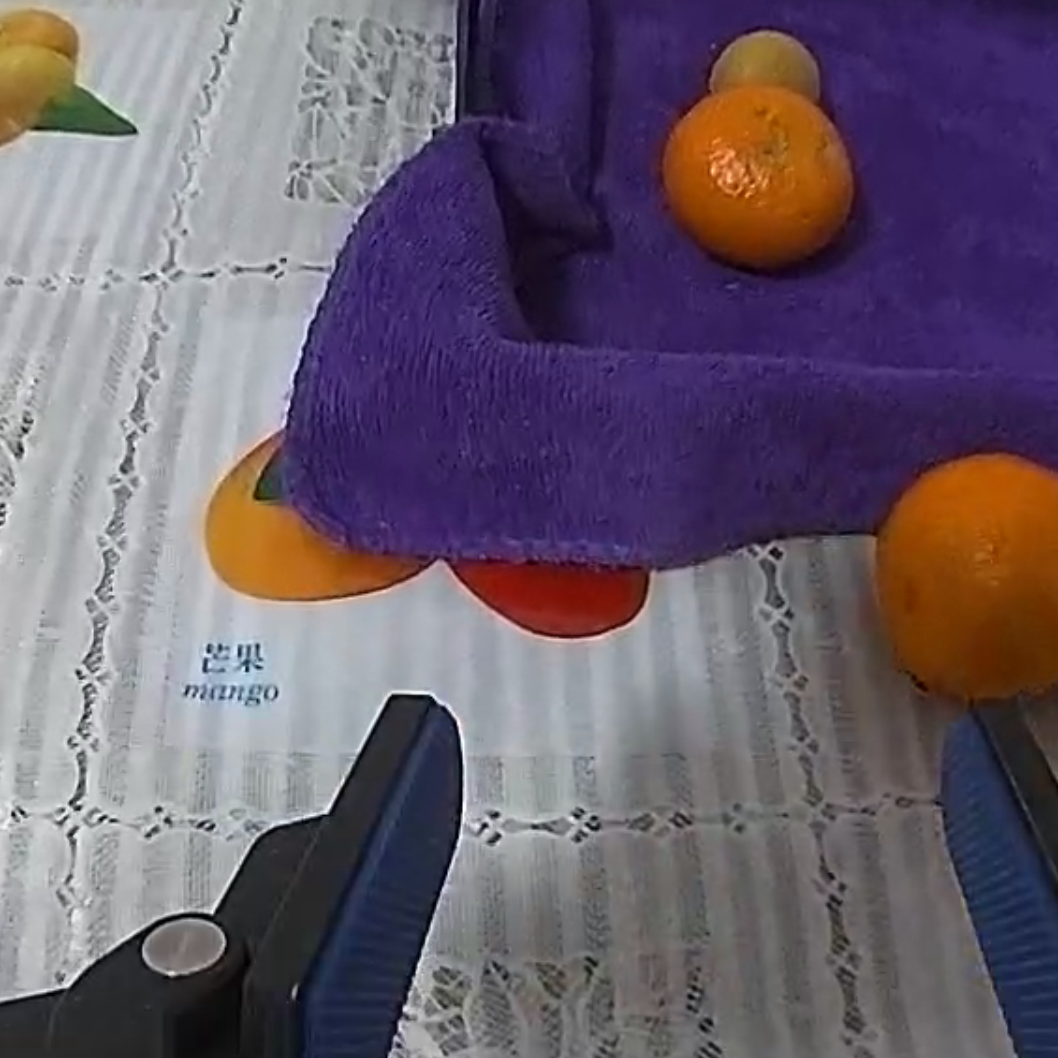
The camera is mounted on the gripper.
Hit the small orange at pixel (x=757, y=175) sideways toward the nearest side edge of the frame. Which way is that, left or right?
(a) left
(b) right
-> b
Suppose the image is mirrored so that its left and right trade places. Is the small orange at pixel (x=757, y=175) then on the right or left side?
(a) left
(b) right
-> a
